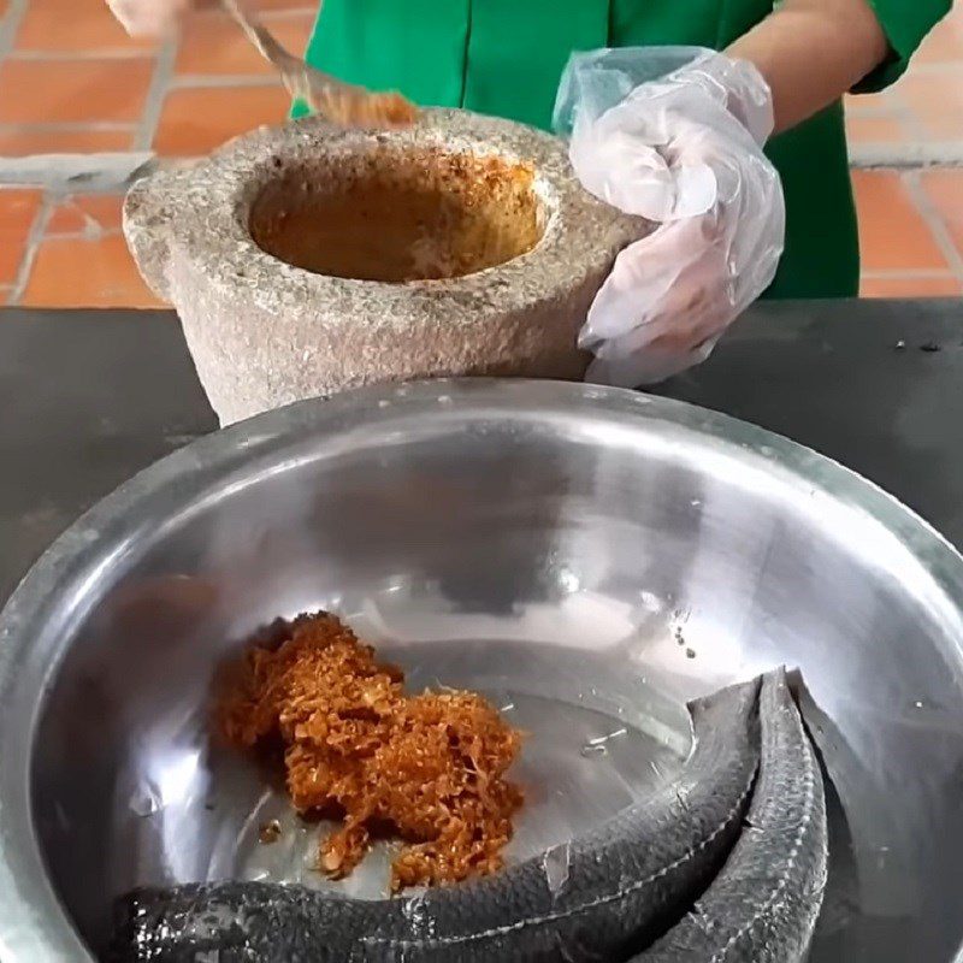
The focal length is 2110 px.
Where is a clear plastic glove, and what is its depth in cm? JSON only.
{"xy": [680, 187], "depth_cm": 101.5}
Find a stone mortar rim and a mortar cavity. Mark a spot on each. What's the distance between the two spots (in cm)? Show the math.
Stone mortar rim: at (303, 290), depth ≈ 96.9 cm
Mortar cavity: at (399, 214), depth ≈ 109.8 cm
Difference in the image plane ≈ 6.4 cm
Depth difference = 109.8 − 96.9 = 12.9 cm
Distance = √(difference in the image plane² + depth difference²) = √(6.4² + 12.9²) = 14.4 cm
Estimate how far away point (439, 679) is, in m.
1.043
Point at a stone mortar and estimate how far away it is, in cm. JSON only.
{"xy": [352, 317], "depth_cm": 96.1}
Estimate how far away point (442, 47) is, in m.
1.234
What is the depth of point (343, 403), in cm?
100.1
